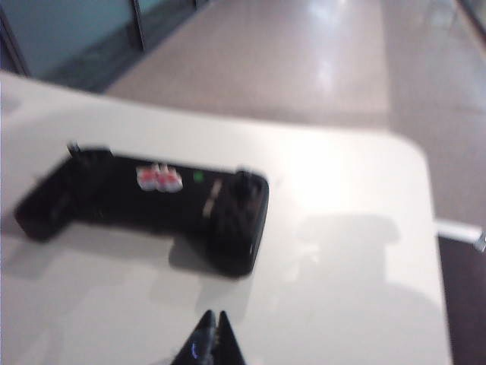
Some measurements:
[INFO] lateral correction for the remote control: left
